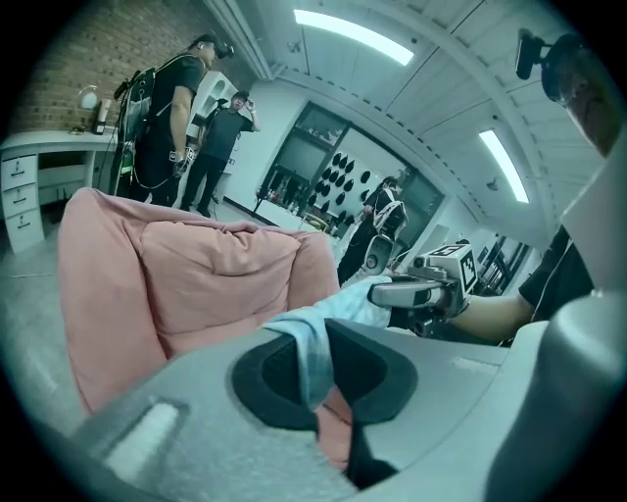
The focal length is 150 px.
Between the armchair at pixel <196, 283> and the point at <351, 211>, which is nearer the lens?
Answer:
armchair at pixel <196, 283>
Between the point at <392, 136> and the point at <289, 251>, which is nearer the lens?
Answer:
point at <289, 251>
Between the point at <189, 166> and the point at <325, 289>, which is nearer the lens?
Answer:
point at <325, 289>
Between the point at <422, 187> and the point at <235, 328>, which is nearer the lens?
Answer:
point at <235, 328>
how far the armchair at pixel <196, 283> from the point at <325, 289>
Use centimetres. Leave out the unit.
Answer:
35.0
